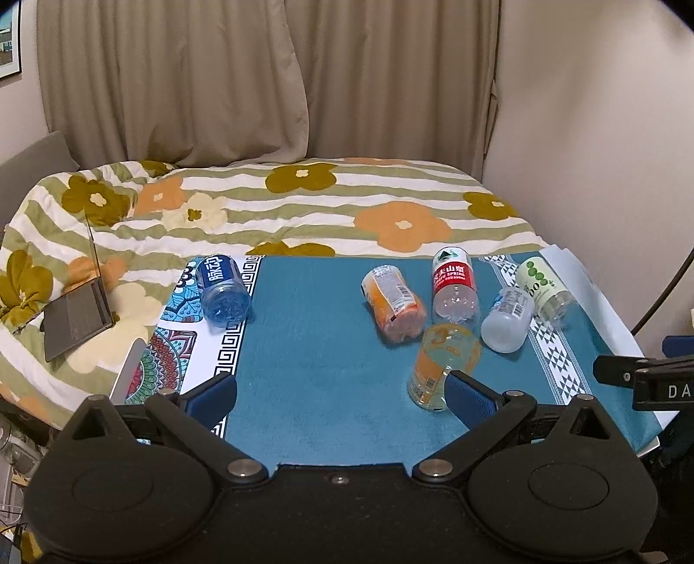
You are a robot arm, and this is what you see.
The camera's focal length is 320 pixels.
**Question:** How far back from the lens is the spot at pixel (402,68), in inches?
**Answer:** 45.1 inches

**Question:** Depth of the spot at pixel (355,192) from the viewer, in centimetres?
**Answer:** 105.2 centimetres

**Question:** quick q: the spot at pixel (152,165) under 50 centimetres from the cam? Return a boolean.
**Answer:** false

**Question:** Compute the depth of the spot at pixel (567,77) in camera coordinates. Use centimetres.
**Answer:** 69.4 centimetres

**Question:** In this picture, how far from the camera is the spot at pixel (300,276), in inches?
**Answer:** 18.9 inches

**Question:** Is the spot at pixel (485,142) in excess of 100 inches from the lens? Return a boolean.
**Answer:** false

